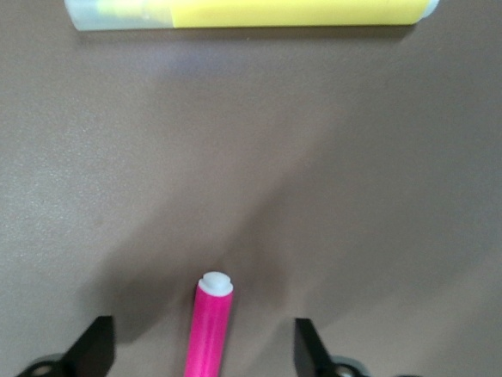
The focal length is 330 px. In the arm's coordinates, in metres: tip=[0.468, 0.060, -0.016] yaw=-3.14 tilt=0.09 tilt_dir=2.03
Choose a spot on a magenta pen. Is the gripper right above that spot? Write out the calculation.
Magenta pen: at (209, 353)
Going straight down, the gripper lands at: (207, 329)
Offset right in the picture ≈ 0.002 m
Offset up in the picture ≈ -0.003 m
Picture right, in the arm's axes = (cos(yaw), sin(yaw)) = (cos(-3.14), sin(-3.14)) = (-1.000, -0.002)
Picture up, in the arm's axes = (-sin(yaw), cos(yaw)) = (0.002, -1.000)
Move = offset right × picture right + offset up × picture up = 0.002 × (-1.000, -0.002) + (-0.003) × (0.002, -1.000) = (-0.002, 0.003) m
New position = tip + move = (0.468, 0.060) + (-0.002, 0.003) = (0.466, 0.063) m
Length of the move = √((-0.002)² + 0.003²) = 0.004 m
Lined up (within 0.02 m)? 0.004 < 0.02, so yes
